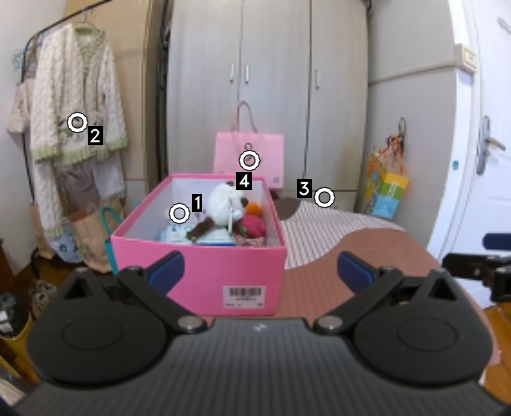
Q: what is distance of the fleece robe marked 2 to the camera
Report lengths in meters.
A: 0.751
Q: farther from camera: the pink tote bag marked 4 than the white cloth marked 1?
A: yes
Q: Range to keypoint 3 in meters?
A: 1.309
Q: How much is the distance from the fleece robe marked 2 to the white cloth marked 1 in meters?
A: 0.758
